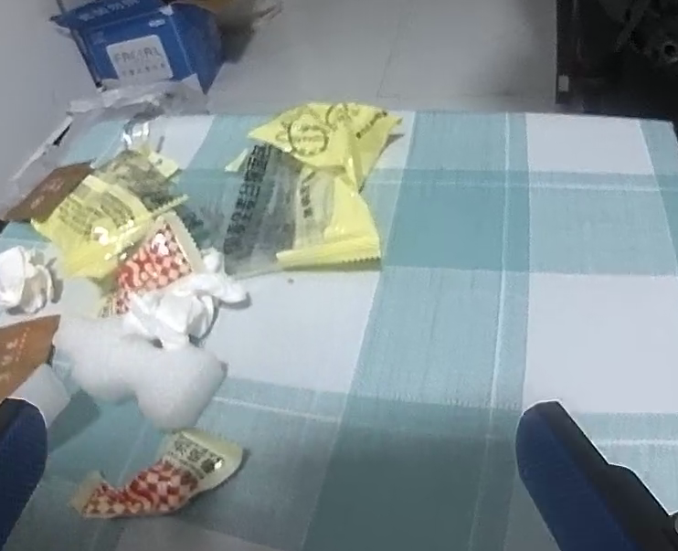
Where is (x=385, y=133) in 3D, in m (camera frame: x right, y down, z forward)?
(0.028, -0.082, 0.321)

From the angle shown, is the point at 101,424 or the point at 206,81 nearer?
the point at 101,424

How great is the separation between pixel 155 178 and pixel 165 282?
0.070 metres

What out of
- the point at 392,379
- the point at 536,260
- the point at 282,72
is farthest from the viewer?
the point at 282,72

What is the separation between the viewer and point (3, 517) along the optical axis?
0.261 ft

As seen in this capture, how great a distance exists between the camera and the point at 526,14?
1.346m

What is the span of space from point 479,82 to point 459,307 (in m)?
1.025

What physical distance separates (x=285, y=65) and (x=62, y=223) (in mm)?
1142

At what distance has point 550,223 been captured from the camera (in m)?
0.267

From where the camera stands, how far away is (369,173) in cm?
31.8

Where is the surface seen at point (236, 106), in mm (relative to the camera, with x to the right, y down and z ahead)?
(-236, -393, 1256)

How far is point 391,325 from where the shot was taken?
248mm

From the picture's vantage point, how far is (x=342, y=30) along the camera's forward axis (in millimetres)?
1447

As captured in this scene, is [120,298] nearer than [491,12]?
Yes

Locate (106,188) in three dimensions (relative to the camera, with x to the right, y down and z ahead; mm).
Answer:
(-135, -50, 307)

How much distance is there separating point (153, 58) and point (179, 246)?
3.822 ft

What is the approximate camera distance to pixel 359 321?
253 millimetres

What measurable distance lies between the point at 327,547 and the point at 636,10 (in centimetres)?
42.9

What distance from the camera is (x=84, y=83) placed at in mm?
1260

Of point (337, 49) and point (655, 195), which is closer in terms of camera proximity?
point (655, 195)

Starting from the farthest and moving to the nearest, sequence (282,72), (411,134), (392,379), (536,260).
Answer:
(282,72) > (411,134) > (536,260) > (392,379)

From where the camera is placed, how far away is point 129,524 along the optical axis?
0.667ft

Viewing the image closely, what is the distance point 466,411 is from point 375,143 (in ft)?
0.552
